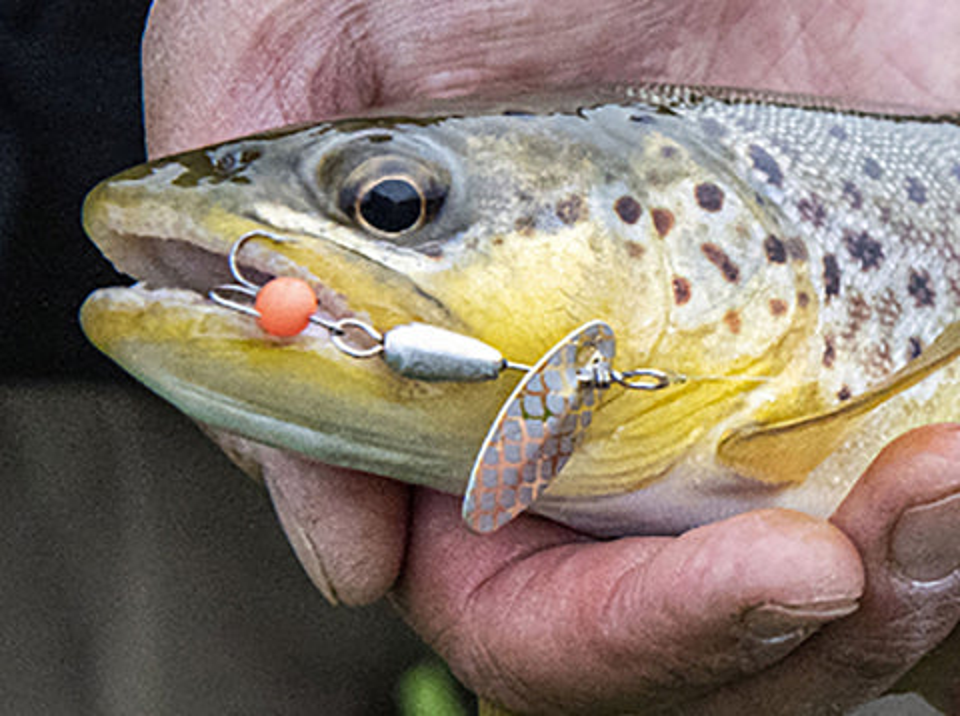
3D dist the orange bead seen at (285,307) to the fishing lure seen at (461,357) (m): 0.023
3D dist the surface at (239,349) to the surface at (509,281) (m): 0.037
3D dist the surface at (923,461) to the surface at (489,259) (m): 0.064
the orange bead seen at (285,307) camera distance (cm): 21.7
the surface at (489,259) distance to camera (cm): 22.9
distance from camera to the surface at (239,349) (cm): 22.3
